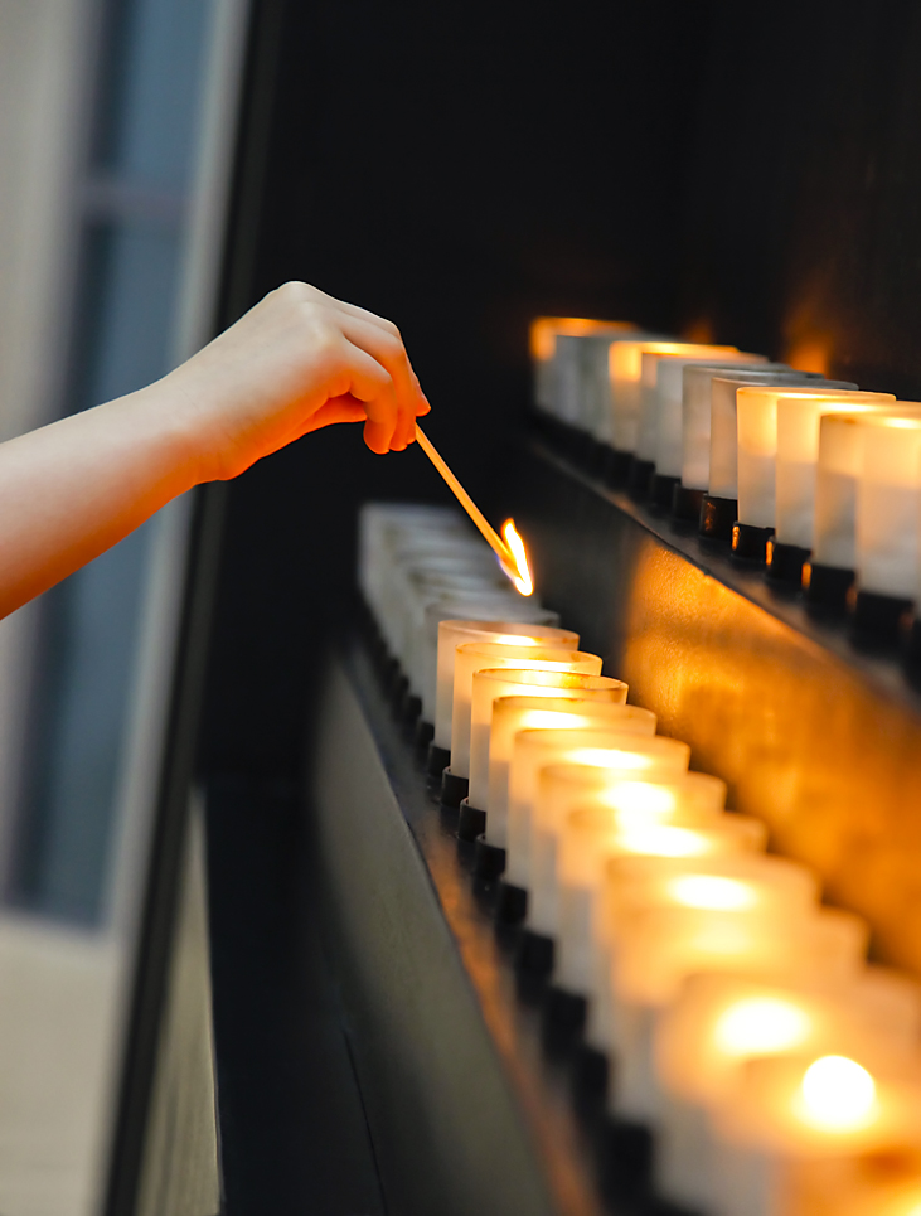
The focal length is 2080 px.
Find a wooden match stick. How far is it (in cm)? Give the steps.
Position in the image: (466, 502)
Edge pixels: (416, 424), (514, 568)
Apparent size = sqrt((514 - 416)**2 + (568 - 424)**2) = 174 px
Physical size ~ 6.0 cm
Depth = focal length * physical size / apparent size = 2080 * 6.0 / 174 = 71.7 cm
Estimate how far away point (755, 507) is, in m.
0.630
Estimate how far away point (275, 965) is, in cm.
79.4
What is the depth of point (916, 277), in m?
0.694
